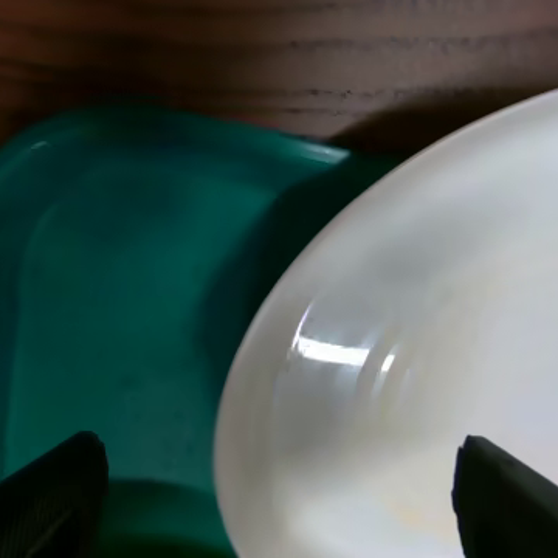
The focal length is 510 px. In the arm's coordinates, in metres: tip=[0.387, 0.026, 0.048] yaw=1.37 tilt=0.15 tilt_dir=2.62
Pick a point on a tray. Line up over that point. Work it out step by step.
Tray: pixel (95, 279)
Where the gripper would land: (269, 336)
Gap right in the picture ≈ -0.049 m
Gap up in the picture ≈ 0.018 m
Picture right, in the arm's axes = (cos(yaw), sin(yaw)) = (cos(1.37), sin(1.37)) = (0.199, 0.980)
Picture up, in the arm's axes = (-sin(yaw), cos(yaw)) = (-0.980, 0.199)
Move = gap right × picture right + gap up × picture up = -0.049 × (0.199, 0.980) + 0.018 × (-0.980, 0.199) = (-0.027, -0.044) m
Target = tip + move = (0.387, 0.026) + (-0.027, -0.044) = (0.360, -0.018) m
Distance to move = √((-0.027)² + (-0.044)²) = 0.052 m
Already lined up (within 0.02 m)? 0.052 ≥ 0.02, so no
